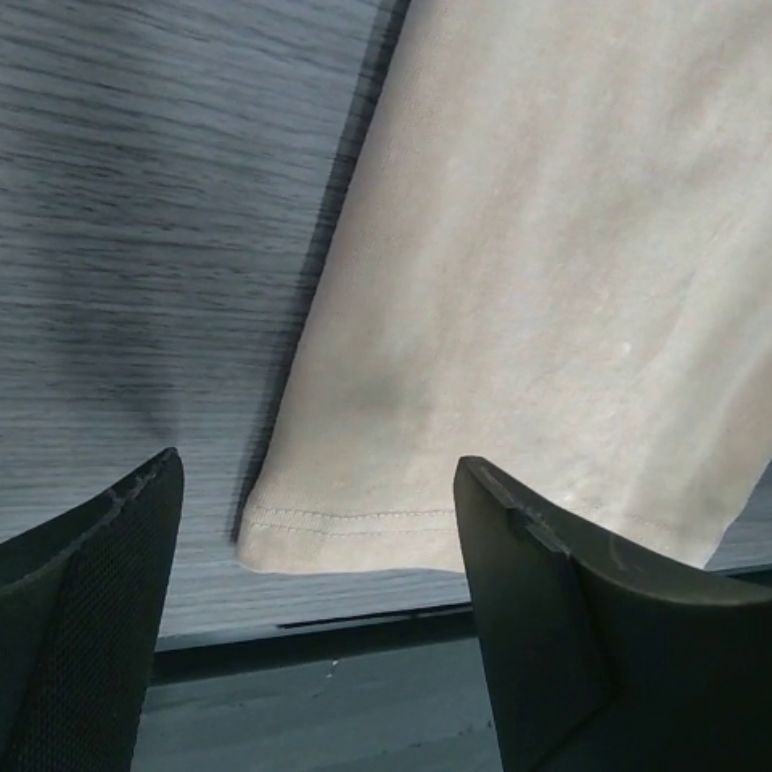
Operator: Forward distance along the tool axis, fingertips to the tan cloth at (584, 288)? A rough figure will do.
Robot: Approximately 2 in.
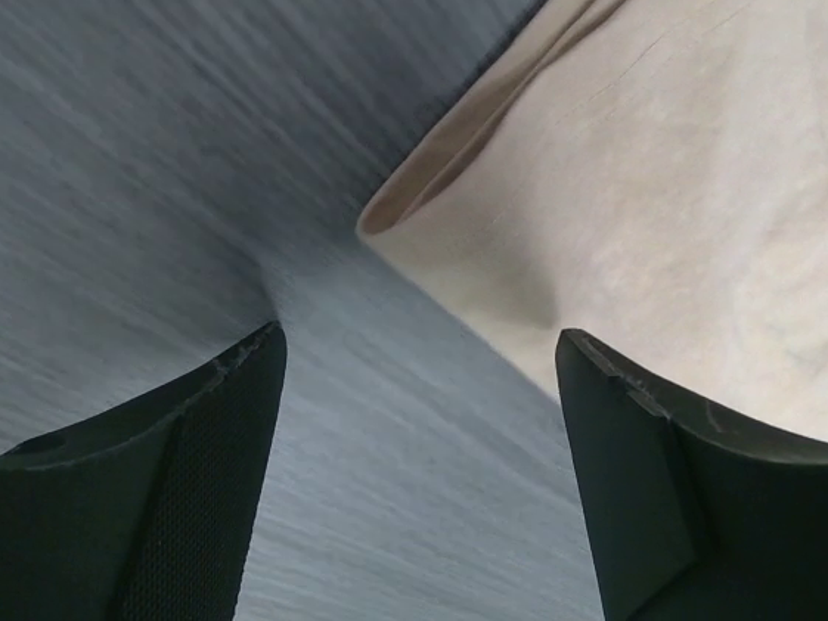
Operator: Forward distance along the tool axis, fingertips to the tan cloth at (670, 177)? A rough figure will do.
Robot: Approximately 2 in.
